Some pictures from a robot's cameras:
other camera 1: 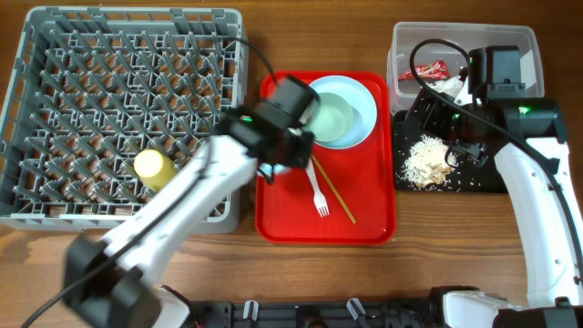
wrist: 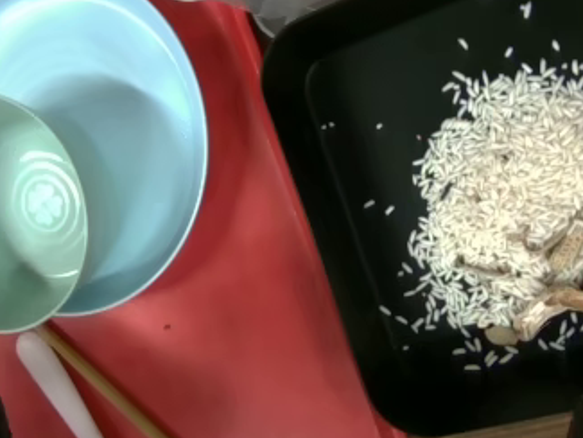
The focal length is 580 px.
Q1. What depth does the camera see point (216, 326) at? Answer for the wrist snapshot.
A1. 31.3 cm

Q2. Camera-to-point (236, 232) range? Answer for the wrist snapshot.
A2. 30.3 cm

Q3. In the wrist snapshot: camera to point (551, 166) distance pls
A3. 25.0 cm

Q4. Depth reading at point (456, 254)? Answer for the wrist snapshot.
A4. 27.1 cm

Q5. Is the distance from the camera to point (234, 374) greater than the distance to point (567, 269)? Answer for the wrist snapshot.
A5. yes

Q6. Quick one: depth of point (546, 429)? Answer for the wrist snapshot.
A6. 27.6 cm

